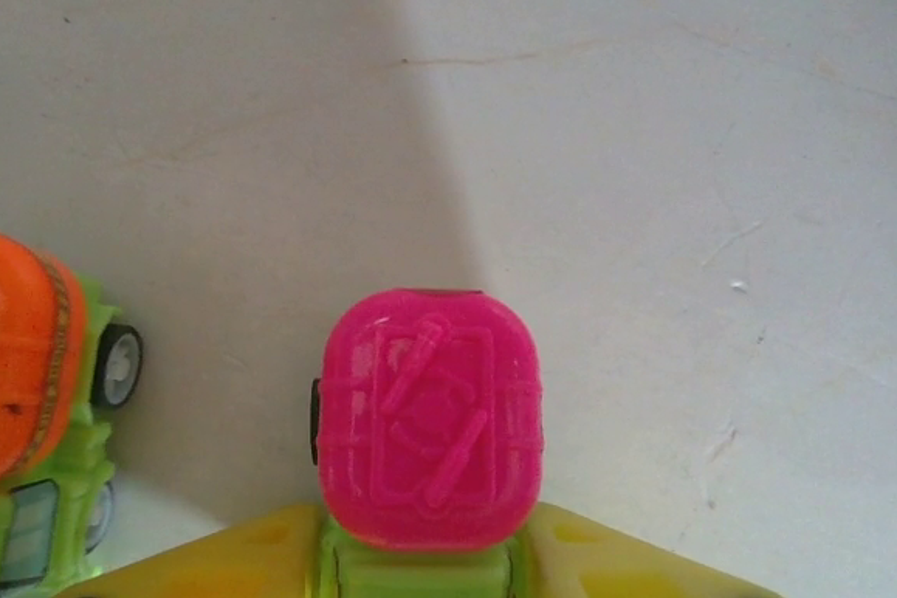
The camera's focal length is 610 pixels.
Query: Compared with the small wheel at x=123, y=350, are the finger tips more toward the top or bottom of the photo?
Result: bottom
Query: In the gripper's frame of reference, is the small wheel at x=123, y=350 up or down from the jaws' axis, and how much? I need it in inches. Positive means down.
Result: -1.1
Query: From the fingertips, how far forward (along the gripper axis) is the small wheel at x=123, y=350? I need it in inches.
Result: 0.4
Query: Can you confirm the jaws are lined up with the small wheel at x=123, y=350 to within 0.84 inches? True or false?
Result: false
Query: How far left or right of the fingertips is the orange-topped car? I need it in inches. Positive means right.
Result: -1.7
